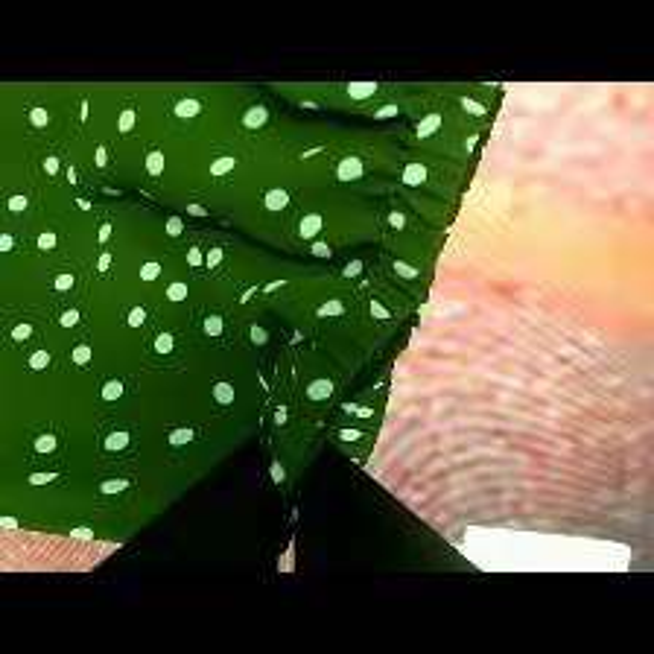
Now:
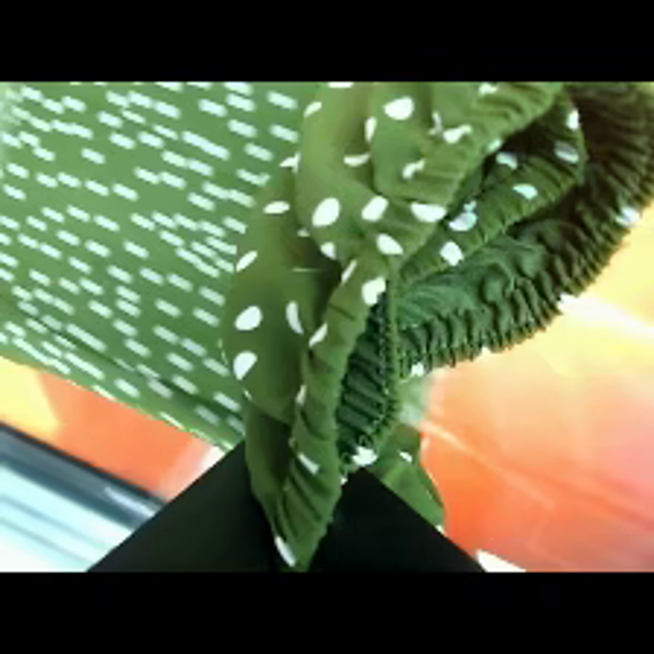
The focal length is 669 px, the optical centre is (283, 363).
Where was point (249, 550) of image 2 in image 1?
on the gripper
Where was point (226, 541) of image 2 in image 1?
on the gripper
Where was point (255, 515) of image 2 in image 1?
on the gripper
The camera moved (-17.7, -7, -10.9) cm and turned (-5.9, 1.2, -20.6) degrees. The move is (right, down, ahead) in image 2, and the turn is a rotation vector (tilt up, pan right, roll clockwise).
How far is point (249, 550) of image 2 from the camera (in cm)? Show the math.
Same point in image 1: it moves with the camera, so can't triangulate
Depth ≈ 14.5 cm
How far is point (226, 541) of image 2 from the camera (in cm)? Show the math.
Same point in image 1: it moves with the camera, so can't triangulate
Depth ≈ 14.8 cm
